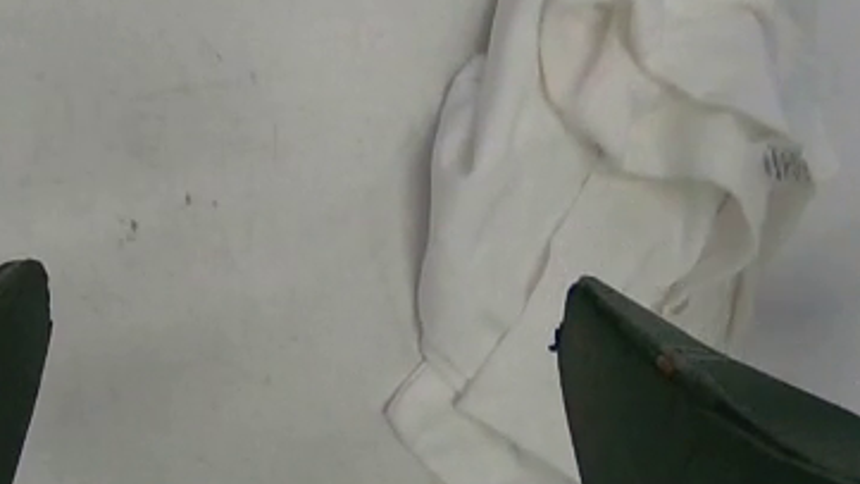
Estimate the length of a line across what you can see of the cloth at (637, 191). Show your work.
True size ≈ 16.4 cm
Opposite edges: (441, 112), (775, 247)
Size in pixels = √((775 - 441)² + (247 - 112)²) = 360 px
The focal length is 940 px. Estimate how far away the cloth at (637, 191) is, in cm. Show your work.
Depth = focal length × true size / size in pixels = 940 × 16.4 / 360 = 42.8 cm
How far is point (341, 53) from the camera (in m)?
0.401
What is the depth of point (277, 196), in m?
0.384
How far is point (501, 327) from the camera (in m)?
0.405
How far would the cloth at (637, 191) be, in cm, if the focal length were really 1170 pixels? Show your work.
Depth = focal length × true size / size in pixels = 1170 × 16.4 / 360 = 53.3 cm
